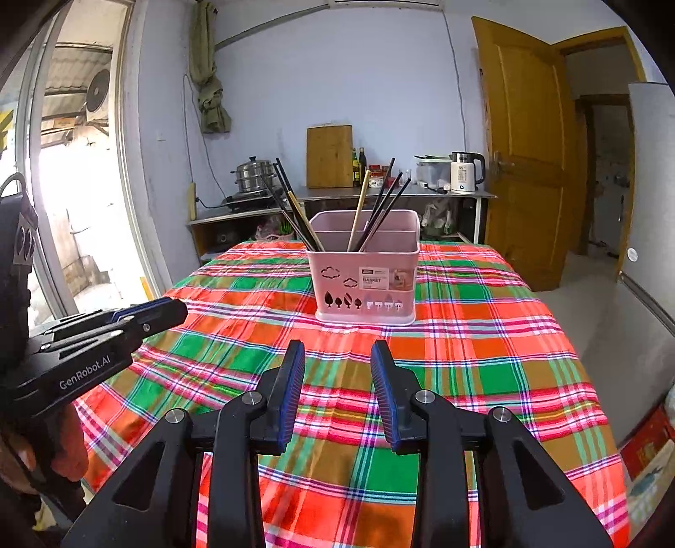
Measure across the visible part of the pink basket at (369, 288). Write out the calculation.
Physical size ≈ 13.9 cm
Opposite edges: (310, 267), (416, 267)
Size in pixels = 416 - 310 = 106 px
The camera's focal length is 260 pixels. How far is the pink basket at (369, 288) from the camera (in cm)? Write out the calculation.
Depth = focal length · physical size / size in pixels = 260 · 13.9 / 106 = 34.1 cm
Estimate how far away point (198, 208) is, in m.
1.480
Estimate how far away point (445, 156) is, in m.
1.553
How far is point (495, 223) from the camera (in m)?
1.395
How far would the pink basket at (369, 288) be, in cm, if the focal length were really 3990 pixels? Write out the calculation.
Depth = focal length · physical size / size in pixels = 3990 · 13.9 / 106 = 523.2 cm
